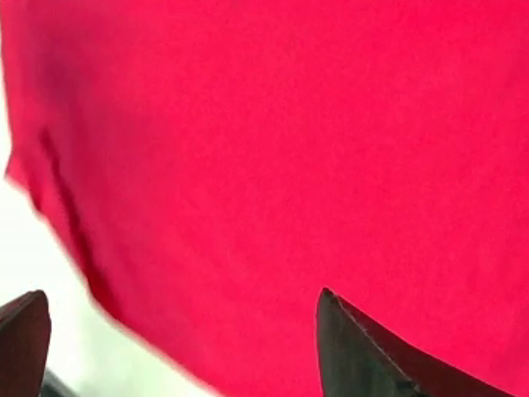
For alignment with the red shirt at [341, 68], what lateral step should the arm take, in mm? 79 mm right, approximately.
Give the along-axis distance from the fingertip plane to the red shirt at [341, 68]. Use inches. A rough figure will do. About 8 in along the axis.
